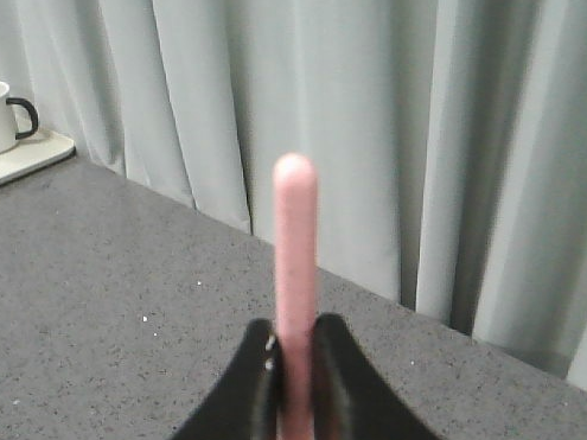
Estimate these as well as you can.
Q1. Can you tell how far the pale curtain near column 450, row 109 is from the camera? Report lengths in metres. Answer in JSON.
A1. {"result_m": 0.461}

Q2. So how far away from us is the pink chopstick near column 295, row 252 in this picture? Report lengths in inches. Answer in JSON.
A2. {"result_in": 3.9}

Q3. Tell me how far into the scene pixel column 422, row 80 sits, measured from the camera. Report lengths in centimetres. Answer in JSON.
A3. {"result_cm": 49.2}

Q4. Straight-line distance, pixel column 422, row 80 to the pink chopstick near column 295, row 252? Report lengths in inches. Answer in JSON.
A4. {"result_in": 16.8}

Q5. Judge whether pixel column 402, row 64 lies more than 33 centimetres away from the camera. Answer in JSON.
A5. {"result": true}

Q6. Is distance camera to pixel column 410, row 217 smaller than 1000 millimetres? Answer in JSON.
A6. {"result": true}

